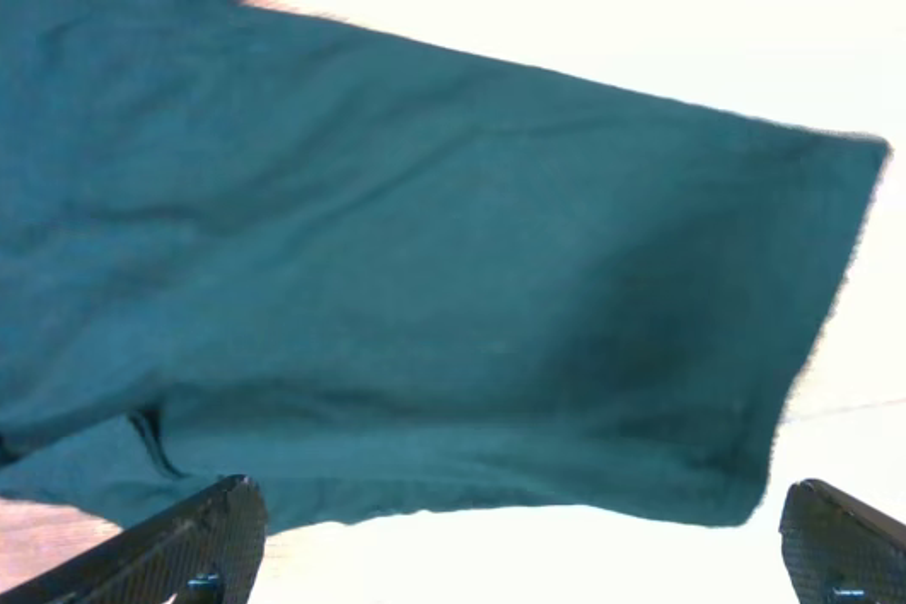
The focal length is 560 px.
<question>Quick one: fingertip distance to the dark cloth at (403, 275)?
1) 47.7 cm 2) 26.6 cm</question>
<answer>2)</answer>
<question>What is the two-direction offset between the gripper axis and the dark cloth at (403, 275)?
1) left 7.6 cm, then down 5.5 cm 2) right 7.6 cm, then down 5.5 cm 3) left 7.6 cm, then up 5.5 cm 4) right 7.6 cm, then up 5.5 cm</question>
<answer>1)</answer>
